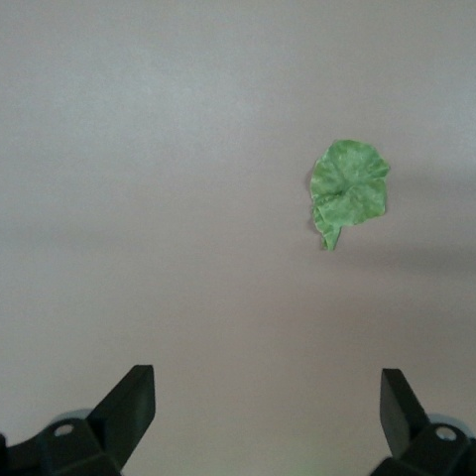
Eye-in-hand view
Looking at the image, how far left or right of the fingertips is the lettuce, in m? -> right: 0.083
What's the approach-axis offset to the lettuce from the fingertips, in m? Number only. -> 0.353
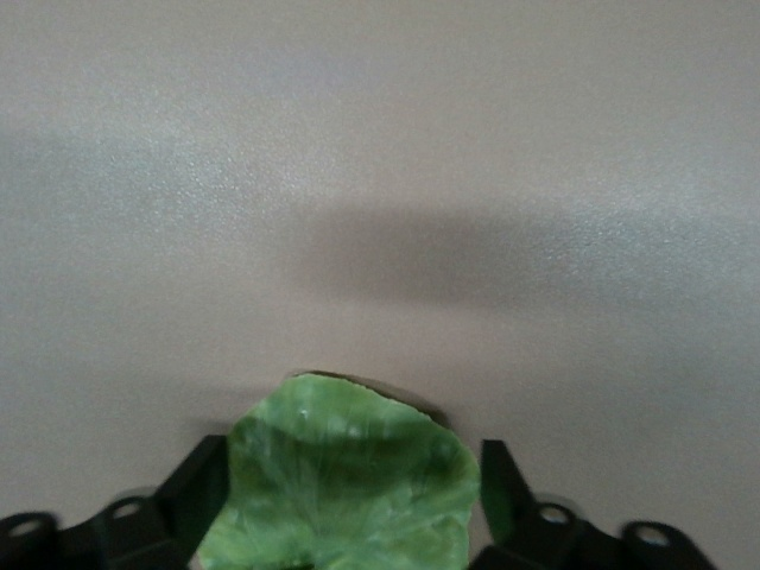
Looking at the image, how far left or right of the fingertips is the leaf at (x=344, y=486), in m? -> left: 0.002
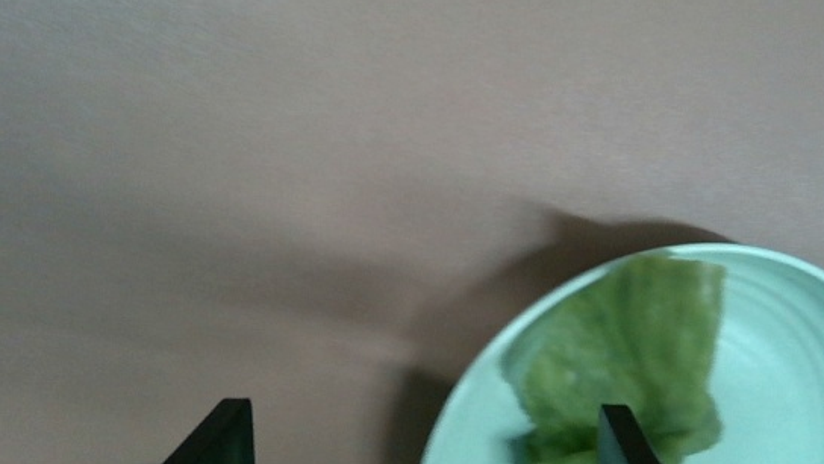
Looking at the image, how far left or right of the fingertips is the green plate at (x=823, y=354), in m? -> right: 0.151
